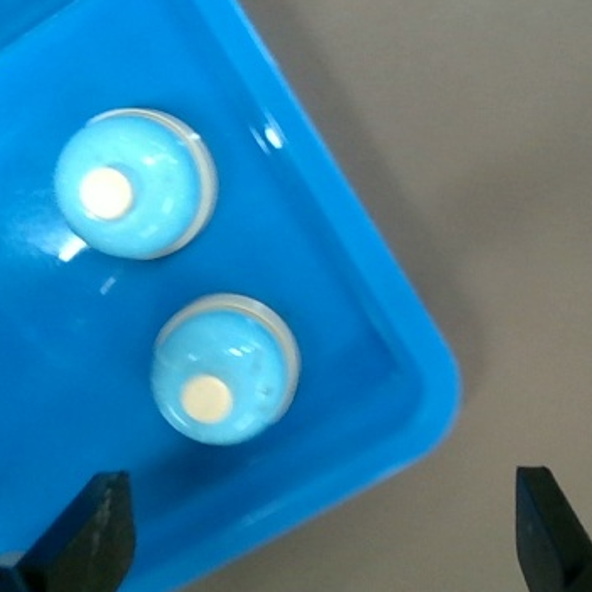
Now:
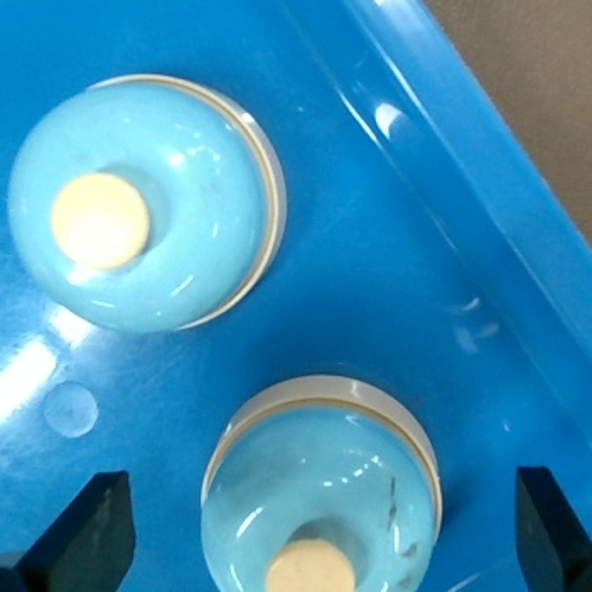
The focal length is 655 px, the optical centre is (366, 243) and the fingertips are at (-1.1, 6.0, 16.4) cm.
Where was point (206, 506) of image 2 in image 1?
[156, 355]
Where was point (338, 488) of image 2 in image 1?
[229, 354]
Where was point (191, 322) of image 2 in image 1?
[153, 255]
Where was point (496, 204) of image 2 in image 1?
[325, 203]
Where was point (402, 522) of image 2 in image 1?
[263, 374]
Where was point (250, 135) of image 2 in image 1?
[194, 148]
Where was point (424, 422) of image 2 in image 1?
[291, 325]
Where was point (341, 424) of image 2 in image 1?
[238, 321]
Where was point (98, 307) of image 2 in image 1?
[101, 241]
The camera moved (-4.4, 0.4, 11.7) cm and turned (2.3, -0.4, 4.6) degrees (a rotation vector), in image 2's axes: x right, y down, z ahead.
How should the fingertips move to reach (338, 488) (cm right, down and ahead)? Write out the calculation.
Same point in image 1: (229, 354)
Lens distortion: small
Without the rotation = (229, 354) rotated by (-2.3, 0.4, -4.6) degrees = (243, 392)
Shift in y = 392 - 488 = -96 px
Pixels from centre = 392 - 243 = 149 px
Depth = (focal length · move down - pixels from centre · move ahead) / shift = (655 · 0.4 - 149 · 11.7) / (-96) = (262 - 1743.3) / (-96) = -1481.3 / (-96) = 15.4 cm
Right of the camera = (x - centre x) · depth / focal length = (338 - 366) · 15.4 / 655 = -0.7 cm
Down from the camera = (y - centre y) · depth / focal length = (488 - 243) · 15.4 / 655 = 5.8 cm
Offset = (right, down, depth) - fingertips = (-0.7, 5.8, 15.4) - (-1.1, 6.0, 16.4) = (0.4, -0.2, -1.0) cm
Between the fingers? yes
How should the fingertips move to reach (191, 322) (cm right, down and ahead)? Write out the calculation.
Same point in image 1: (153, 255)
Lens distortion: small
Without the rotation = (153, 255) rotated by (-2.3, 0.4, -4.6) degrees = (160, 298)
Shift in x = 160 - 191 = -31 px
Pixels from centre = 160 - 366 = -206 px
Depth = (focal length · move right - pixels from centre · move ahead) / shift = (655 · (-4.4) - (-206) · 11.7) / (-31) = (-2882 - (-2410.2)) / (-31) = -471.8 / (-31) = 15.2 cm
Right of the camera = (x - centre x) · depth / focal length = (191 - 366) · 15.2 / 655 = -4.1 cm
Down from the camera = (y - centre y) · depth / focal length = (322 - 243) · 15.2 / 655 = 1.8 cm
Offset = (right, down, depth) - fingertips = (-4.1, 1.8, 15.2) - (-1.1, 6.0, 16.4) = (-3.0, -4.2, -1.2) cm
Between the fingers? no
